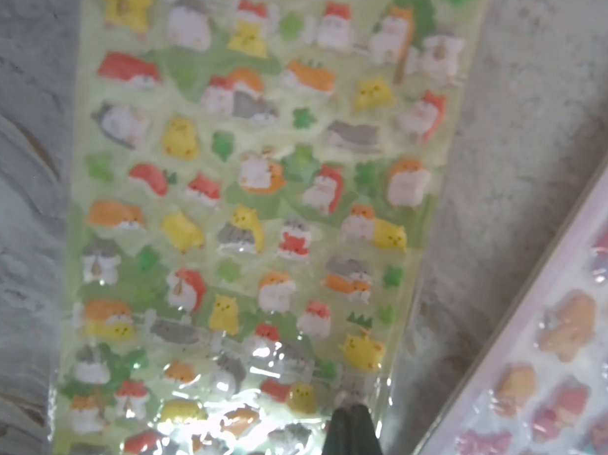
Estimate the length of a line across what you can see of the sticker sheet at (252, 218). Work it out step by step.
Real size ≈ 10.2 cm
Endpoints: (71, 205), (427, 231)
Size in pixels = √((427 - 71)² + (231 - 205)²) = 357 px
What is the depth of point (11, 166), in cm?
9.6
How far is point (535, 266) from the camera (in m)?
0.089
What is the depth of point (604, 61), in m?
0.080
